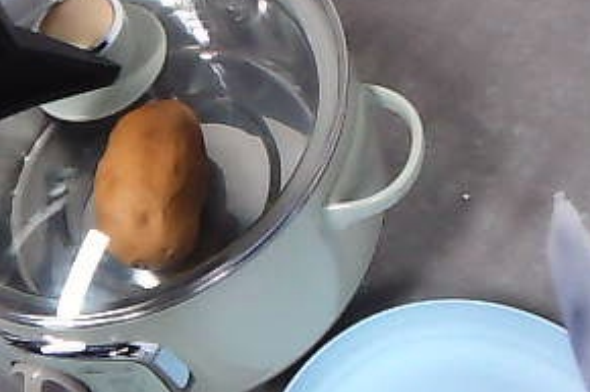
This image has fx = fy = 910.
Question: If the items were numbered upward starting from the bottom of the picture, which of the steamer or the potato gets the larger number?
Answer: the potato

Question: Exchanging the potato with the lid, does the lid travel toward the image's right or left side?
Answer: left

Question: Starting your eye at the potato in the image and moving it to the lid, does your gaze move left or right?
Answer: right

